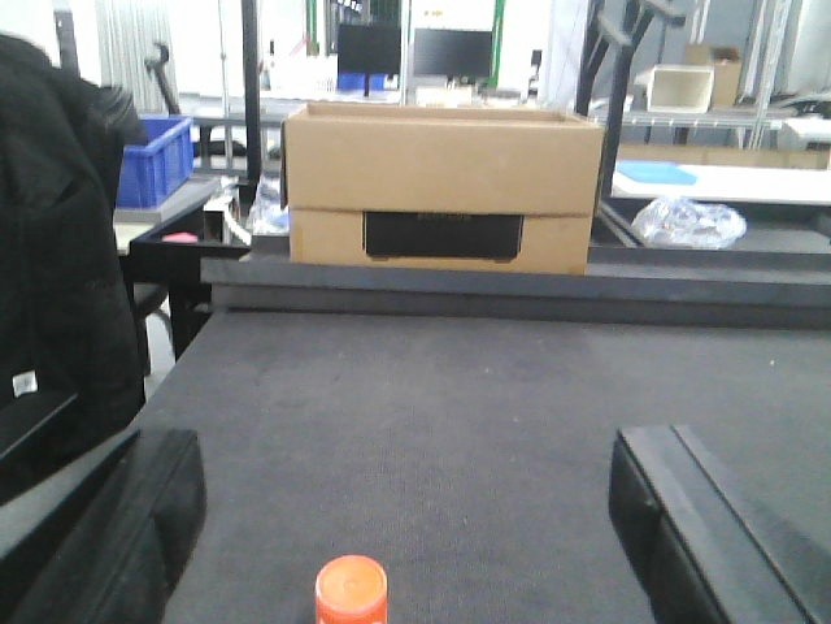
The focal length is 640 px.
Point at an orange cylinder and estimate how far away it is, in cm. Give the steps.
Position in the image: (351, 585)
Endpoints: (316, 589), (386, 589)
Apparent size = 386 - 316 = 70 px
Physical size ≈ 4.3 cm
Depth = focal length · physical size / apparent size = 640 · 4.3 / 70 = 39.3 cm
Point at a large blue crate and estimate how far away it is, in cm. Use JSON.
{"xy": [157, 168], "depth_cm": 151.0}
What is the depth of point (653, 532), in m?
0.09
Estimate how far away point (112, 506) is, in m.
0.08
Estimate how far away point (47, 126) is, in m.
0.99
